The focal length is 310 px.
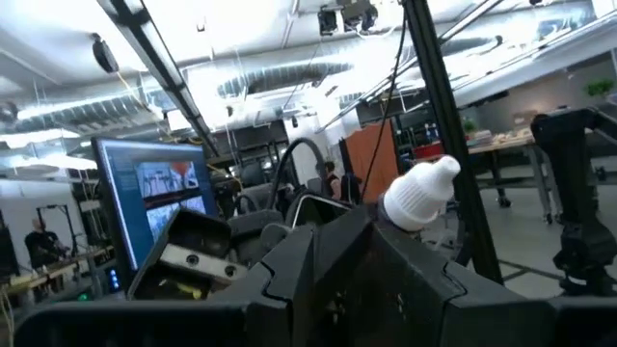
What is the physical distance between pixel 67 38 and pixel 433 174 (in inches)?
151.12

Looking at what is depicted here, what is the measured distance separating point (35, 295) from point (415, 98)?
575.4 centimetres

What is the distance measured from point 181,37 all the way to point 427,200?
142.82 inches

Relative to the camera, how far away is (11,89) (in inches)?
129.99

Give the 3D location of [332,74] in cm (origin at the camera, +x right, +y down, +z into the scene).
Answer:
(29.7, -145.6, 444.0)

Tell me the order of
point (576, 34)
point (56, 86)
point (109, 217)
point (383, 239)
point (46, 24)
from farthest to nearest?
1. point (576, 34)
2. point (56, 86)
3. point (46, 24)
4. point (109, 217)
5. point (383, 239)

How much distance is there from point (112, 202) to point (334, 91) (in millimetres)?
4581

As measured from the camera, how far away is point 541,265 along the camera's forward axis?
97.70 inches

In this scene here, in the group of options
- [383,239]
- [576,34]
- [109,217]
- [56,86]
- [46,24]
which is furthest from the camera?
[576,34]

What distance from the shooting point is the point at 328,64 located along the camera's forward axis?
4198 millimetres

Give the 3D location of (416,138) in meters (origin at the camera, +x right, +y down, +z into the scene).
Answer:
(1.688, -0.617, 4.978)

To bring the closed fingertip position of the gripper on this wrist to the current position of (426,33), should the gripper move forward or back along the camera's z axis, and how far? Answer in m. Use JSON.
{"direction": "forward", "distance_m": 0.471}

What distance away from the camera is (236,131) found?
5242 millimetres

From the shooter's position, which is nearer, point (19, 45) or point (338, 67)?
point (19, 45)

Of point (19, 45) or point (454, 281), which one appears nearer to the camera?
point (454, 281)

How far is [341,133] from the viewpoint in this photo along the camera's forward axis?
541.8 cm

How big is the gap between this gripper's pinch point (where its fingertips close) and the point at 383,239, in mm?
21

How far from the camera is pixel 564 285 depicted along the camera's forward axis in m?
0.67

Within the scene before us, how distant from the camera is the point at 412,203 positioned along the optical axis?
0.10 meters

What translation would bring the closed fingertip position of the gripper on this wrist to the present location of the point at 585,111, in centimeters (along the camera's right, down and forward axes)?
(50.1, -14.1, 46.5)

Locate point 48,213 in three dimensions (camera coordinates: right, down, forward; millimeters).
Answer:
(-3754, 523, 4412)

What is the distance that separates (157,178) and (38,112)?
352.5 centimetres

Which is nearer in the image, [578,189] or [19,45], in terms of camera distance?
[578,189]

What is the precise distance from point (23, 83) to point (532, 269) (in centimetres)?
519.5

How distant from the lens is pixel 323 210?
234 mm

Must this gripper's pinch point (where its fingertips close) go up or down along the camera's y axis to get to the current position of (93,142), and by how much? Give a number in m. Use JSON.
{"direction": "up", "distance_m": 0.121}

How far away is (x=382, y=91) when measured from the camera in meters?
5.22
